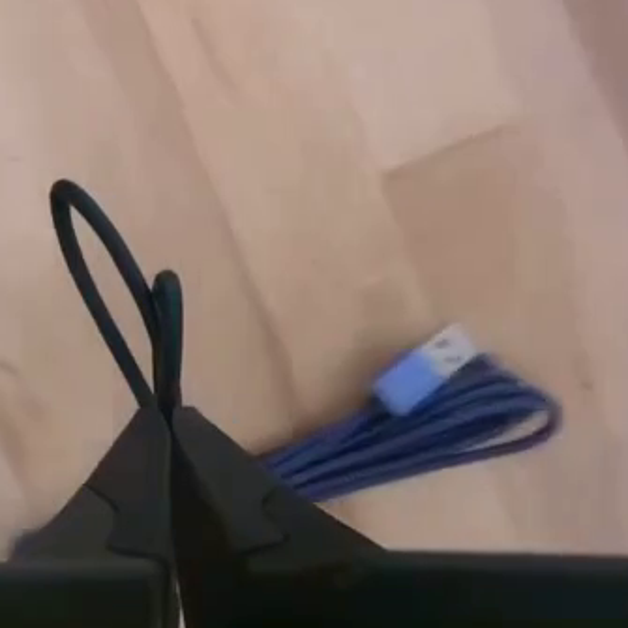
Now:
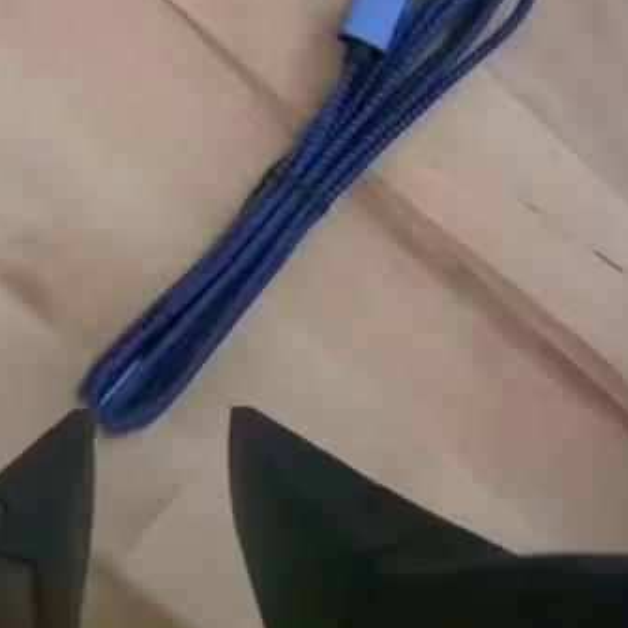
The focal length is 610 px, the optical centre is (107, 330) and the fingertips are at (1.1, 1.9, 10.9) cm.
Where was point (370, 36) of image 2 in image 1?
[393, 399]
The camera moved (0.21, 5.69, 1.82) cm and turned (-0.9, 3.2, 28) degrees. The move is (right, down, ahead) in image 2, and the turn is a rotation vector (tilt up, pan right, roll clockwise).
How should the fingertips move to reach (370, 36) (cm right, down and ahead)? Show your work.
In image 1: (393, 399)
Lens distortion: small
With the camera's turn undone = (393, 399) rotated by (0.9, -3.2, -28) degrees = (350, 257)
Shift in y = 257 - 36 = 221 px
Pixels from centre = 257 - 330 = -73 px
Depth = (focal length * move down - pixels from centre * move ahead) / shift = (610 * 5.69 - (-73) * 1.82) / 221 = (3470.9 - (-132.86)) / 221 = 3603.76 / 221 = 16.3 cm
Right of the camera = (x - centre x) * depth / focal length = (370 - 107) * 16.3 / 610 = 7.0 cm
Down from the camera = (y - centre y) * depth / focal length = (36 - 330) * 16.3 / 610 = -7.9 cm
Offset = (right, down, depth) - fingertips = (7.0, -7.9, 16.3) - (1.1, 1.9, 10.9) = (5.9, -9.8, 5.4) cm
Between the fingers? no
